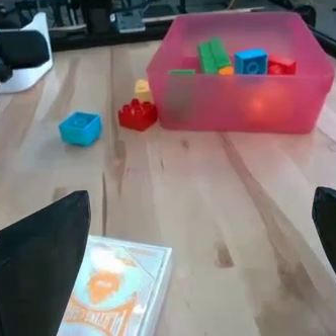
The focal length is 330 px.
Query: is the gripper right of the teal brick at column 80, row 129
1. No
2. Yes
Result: 2
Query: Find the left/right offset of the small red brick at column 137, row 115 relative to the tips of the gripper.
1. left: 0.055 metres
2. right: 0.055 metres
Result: 1
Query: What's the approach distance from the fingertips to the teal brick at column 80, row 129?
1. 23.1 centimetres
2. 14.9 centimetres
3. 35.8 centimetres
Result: 1
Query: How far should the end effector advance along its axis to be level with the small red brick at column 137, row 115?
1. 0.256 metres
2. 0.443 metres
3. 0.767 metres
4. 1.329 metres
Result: 1
